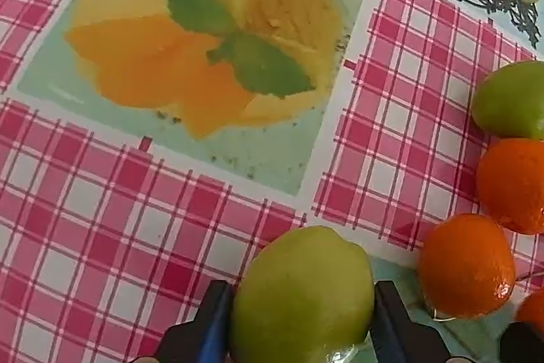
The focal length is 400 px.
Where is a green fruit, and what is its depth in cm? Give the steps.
Location: (302, 307)
Edges: (231, 316), (371, 316)
Apparent size = 371 - 231 = 140 px
Real size: about 3.8 cm
Depth = focal length * real size / apparent size = 400 * 3.8 / 140 = 10.9 cm
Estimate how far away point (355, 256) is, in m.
0.111
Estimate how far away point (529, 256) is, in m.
0.162
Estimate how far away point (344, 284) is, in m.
0.104
